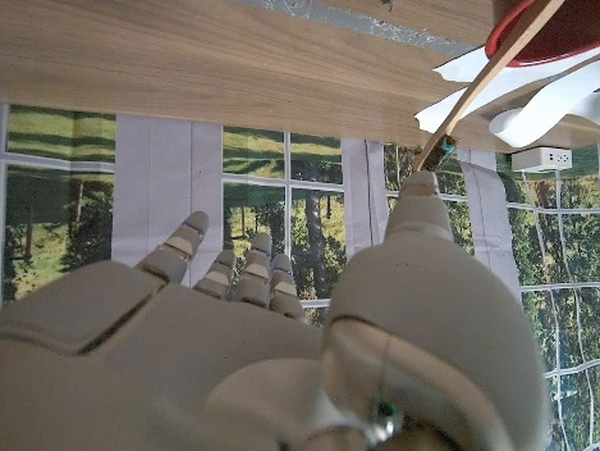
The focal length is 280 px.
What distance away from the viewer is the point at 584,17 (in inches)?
7.45

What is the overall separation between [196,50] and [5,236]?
0.33 meters

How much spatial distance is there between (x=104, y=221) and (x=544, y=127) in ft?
2.25

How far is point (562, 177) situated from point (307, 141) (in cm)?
81.6

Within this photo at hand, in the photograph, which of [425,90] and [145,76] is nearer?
[145,76]

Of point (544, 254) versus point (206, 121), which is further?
point (544, 254)

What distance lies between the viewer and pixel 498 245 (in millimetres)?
698

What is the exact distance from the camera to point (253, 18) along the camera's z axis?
252 millimetres

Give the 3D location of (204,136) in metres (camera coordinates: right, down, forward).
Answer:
(-0.155, -0.132, 0.460)

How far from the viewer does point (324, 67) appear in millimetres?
330

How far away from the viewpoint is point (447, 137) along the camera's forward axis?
20.5cm

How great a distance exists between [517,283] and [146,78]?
0.85 metres

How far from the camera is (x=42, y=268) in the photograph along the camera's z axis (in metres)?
0.37

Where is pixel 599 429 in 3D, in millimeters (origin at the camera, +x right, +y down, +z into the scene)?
(801, 506, 764)

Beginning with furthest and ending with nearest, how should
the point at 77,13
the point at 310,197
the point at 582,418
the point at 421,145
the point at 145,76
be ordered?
the point at 582,418 > the point at 421,145 > the point at 310,197 > the point at 145,76 > the point at 77,13

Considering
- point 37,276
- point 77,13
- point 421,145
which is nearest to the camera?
point 77,13

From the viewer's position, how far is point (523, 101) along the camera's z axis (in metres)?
0.46

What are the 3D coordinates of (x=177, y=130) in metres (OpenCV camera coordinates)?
(-0.192, -0.137, 0.444)

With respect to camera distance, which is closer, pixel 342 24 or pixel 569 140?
pixel 342 24

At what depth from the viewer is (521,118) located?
45.4 cm

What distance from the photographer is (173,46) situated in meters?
0.28

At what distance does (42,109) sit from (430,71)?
50.1 centimetres

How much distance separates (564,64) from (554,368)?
2.310ft
